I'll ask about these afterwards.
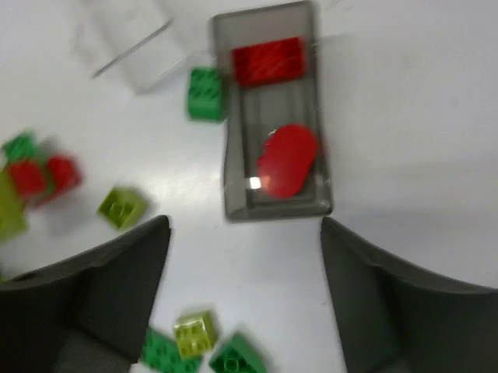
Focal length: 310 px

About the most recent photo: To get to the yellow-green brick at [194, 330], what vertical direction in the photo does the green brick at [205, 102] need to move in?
Down

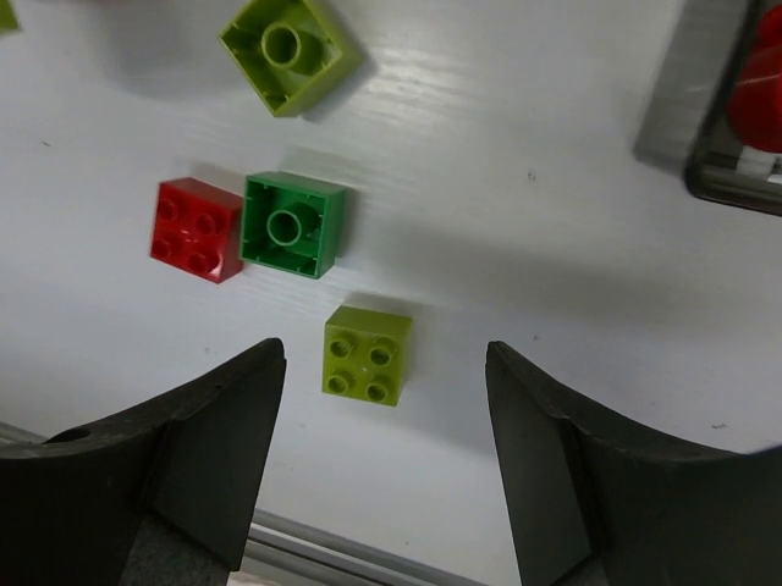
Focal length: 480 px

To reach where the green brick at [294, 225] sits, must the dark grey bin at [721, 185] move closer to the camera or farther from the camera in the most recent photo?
Farther

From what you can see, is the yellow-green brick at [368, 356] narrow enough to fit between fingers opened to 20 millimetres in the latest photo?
No

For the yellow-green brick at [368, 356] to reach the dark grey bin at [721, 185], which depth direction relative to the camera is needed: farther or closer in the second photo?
Closer

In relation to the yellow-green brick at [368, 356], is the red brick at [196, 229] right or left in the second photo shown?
Left

